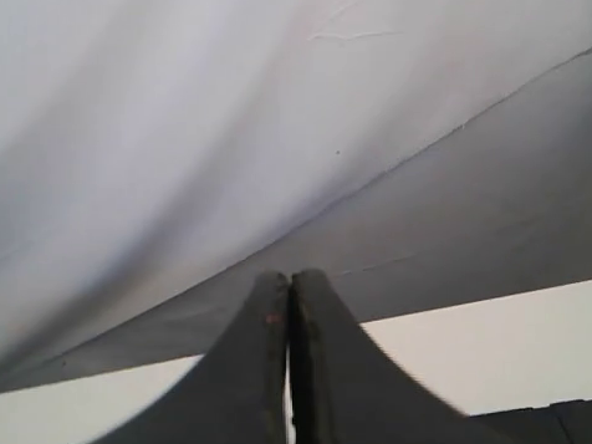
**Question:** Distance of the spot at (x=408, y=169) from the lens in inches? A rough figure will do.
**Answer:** Around 35 inches.

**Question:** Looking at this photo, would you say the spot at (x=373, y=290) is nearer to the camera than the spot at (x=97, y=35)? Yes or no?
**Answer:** No.

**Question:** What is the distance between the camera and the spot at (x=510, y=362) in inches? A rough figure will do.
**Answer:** Around 23 inches.

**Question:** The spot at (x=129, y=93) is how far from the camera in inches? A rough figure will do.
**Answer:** Around 30 inches.

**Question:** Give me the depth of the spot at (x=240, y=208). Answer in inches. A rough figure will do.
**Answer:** Around 35 inches.

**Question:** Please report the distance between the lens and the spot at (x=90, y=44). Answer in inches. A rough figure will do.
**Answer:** Around 29 inches.

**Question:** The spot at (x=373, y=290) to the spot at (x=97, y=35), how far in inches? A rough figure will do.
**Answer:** Around 22 inches.

